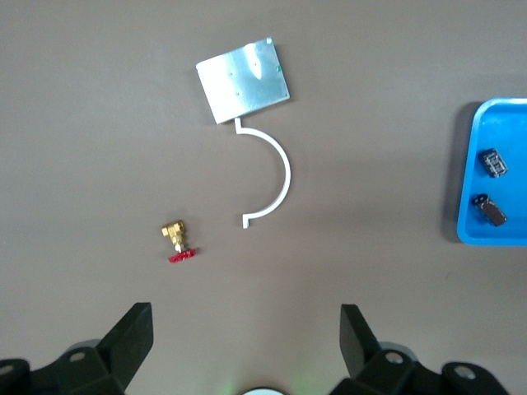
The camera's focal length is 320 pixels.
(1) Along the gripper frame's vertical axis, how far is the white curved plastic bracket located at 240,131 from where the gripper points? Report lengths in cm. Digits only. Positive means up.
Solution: 14.8
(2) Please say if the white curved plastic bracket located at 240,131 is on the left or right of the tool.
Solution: left
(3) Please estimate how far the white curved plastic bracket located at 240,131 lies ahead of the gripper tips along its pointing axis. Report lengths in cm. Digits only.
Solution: 40.1
